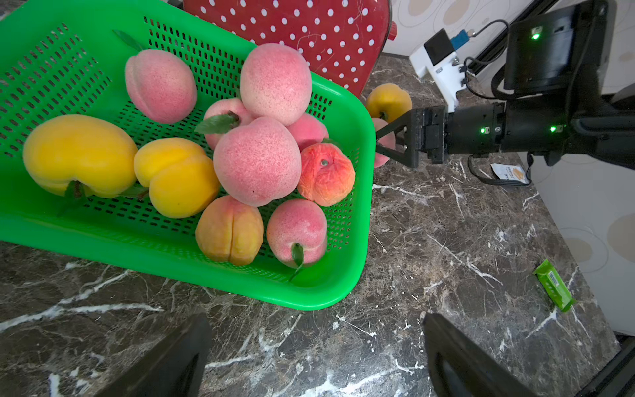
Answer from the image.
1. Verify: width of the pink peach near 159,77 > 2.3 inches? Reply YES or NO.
YES
